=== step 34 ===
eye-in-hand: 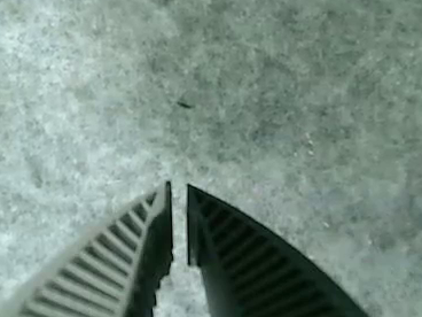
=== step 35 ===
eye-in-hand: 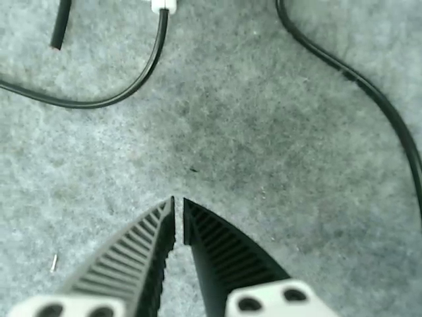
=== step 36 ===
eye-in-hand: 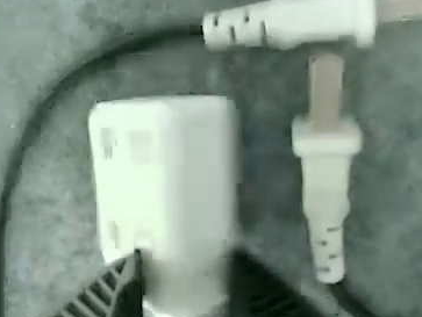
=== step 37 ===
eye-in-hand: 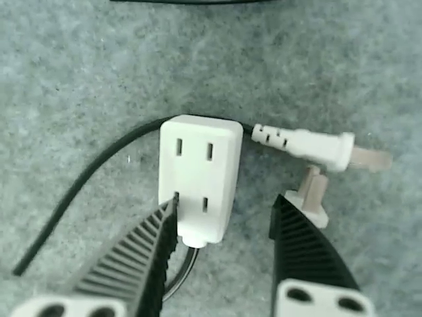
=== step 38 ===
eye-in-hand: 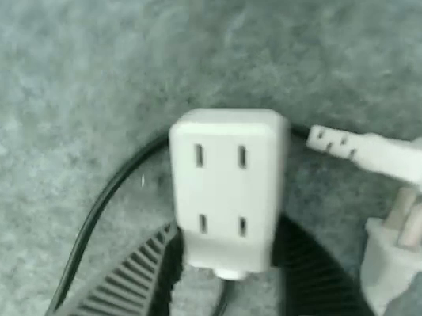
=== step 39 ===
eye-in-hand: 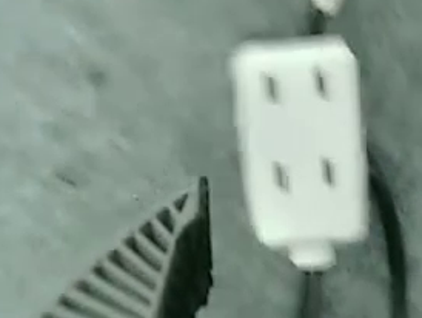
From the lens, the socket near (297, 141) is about 5.7 inches away.
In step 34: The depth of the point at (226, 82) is 5.2 inches.
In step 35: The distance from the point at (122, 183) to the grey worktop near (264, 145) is 2.8 inches.
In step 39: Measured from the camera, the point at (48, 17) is 7.4 inches away.
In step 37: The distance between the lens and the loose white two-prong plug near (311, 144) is 4.6 inches.
